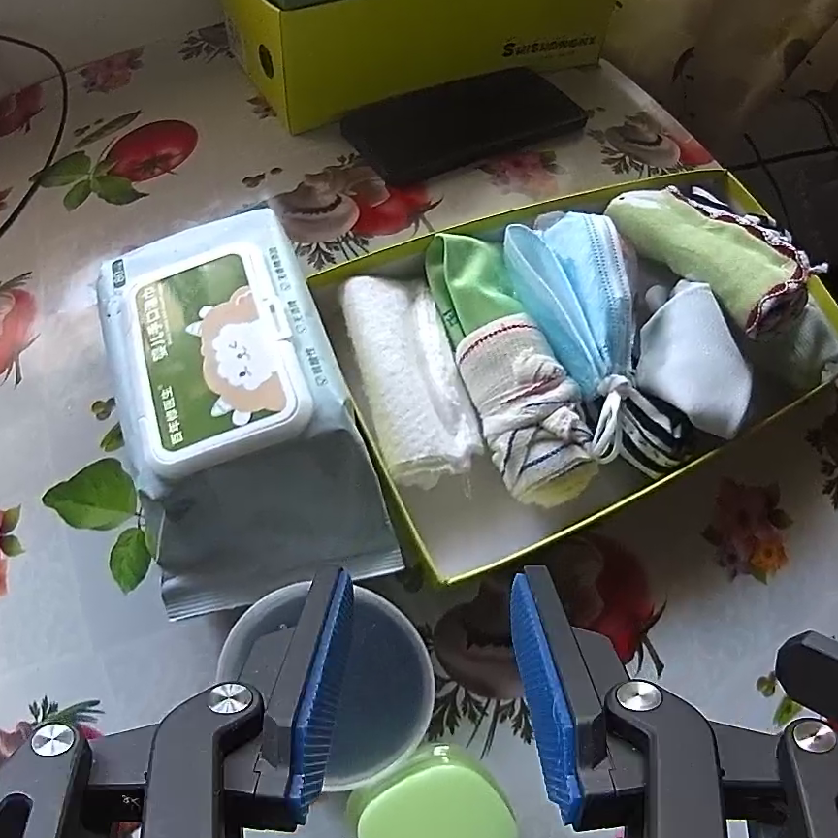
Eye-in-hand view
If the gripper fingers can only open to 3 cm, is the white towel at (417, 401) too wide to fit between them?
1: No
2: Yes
2
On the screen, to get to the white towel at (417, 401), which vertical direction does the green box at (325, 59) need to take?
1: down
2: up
1
